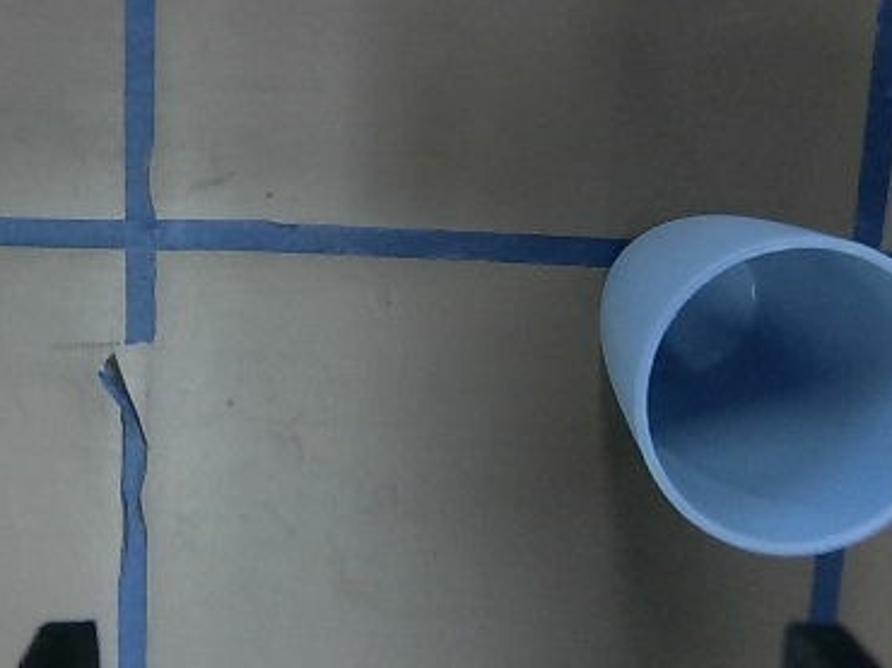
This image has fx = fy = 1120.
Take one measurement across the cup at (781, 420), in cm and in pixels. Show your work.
Actual size ≈ 8.2 cm
Edge pixels: (781, 225), (781, 553)
Apparent size = 553 - 225 = 328 px
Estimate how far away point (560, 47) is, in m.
0.363
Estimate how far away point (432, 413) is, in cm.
38.4
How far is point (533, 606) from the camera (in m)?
0.394
